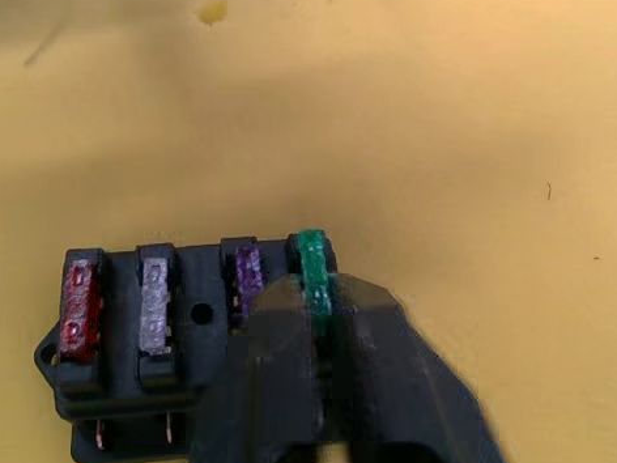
**If you measured straight from point (38, 63) to point (153, 101) with a ruler, what would you get in meters? Return JSON.**
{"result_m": 0.044}

**Given point (429, 382) and point (425, 34), return the one farther from the camera. Return JSON.**
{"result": "point (425, 34)"}

**Is point (506, 332) nearer the camera than point (38, 63) is? Return JSON.**
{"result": true}

**Guess how far point (194, 255) is from the lens. (Unit: meters) Return JSON.**
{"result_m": 0.117}

**Quick one: depth of point (255, 18) in meters? Return JSON.**
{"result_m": 0.180}

**Between point (194, 255) and point (255, 18), what's the distance in meters? Return JSON.**
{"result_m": 0.101}

